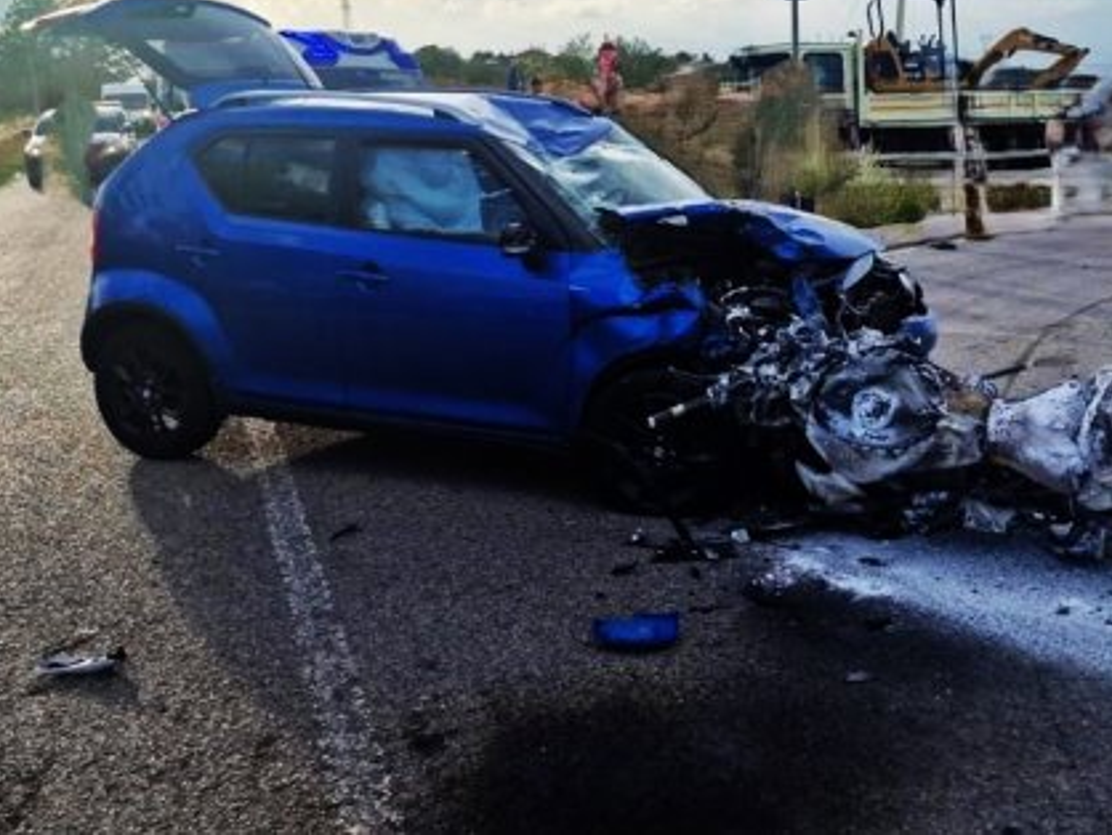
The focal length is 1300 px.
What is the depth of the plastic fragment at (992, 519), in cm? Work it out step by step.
Edges: (960, 509), (1013, 523)
Actual span ≈ 21.7 cm
Span in the image = sqrt((1013 - 960)^2 + (523 - 509)^2) = 55 px
Depth = focal length * actual span / span in the image = 1300 * 21.7 / 55 = 512.9 cm
